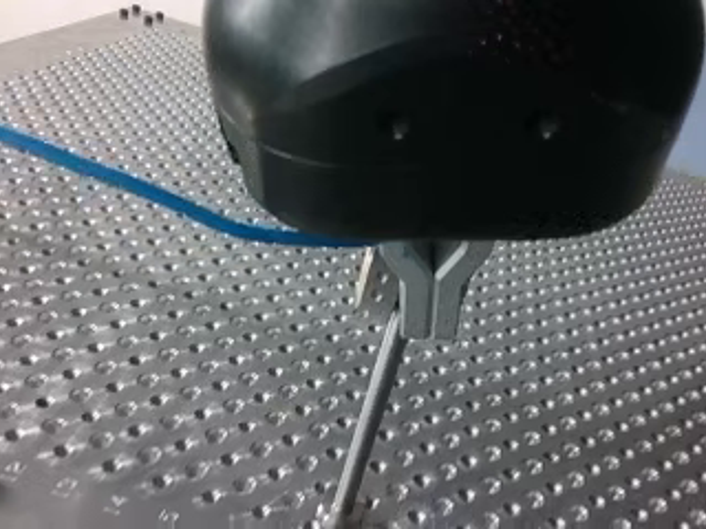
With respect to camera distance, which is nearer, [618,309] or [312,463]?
[312,463]

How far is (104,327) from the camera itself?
332 mm

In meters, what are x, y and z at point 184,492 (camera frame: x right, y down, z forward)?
(-0.065, 0.088, 0.259)

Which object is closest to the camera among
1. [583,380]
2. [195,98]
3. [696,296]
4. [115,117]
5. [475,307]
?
[583,380]

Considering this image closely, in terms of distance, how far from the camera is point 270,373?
332mm

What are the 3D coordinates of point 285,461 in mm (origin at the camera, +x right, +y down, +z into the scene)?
(-28, 84, 282)

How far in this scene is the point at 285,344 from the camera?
13.76 inches

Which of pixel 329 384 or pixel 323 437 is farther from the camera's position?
pixel 329 384

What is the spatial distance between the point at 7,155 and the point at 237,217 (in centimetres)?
15.6

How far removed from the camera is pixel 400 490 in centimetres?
28.4

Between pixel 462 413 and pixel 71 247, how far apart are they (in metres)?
0.233

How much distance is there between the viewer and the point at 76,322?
329 mm

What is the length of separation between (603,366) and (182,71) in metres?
0.499

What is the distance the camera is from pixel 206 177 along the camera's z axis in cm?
49.3

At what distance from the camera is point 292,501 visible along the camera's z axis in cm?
26.6

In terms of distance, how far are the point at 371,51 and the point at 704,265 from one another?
1.839 feet

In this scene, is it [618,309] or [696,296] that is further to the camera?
[696,296]

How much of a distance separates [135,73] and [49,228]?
0.967 ft

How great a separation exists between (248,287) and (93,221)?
10.6 cm

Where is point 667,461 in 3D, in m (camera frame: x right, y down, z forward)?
(0.159, 0.100, 0.333)

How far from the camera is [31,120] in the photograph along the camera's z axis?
20.10 inches

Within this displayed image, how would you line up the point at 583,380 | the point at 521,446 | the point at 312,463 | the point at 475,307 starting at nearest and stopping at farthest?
the point at 312,463
the point at 521,446
the point at 583,380
the point at 475,307

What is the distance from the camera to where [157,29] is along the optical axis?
783 millimetres
